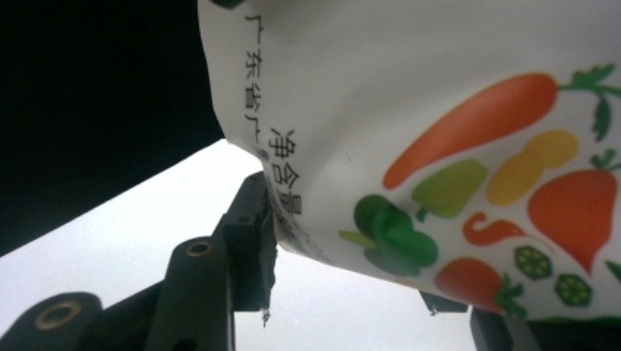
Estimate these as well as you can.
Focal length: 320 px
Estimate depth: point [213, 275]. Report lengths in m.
It's roughly 0.064 m from the lens.

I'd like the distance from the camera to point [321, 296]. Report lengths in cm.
It's about 22.7 cm away.

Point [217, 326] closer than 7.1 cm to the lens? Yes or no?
yes

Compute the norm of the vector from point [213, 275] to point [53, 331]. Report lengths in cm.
Best guess: 2.6 cm.

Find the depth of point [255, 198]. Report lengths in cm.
Its depth is about 8.9 cm.

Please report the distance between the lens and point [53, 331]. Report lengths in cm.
5.2 cm from the camera.

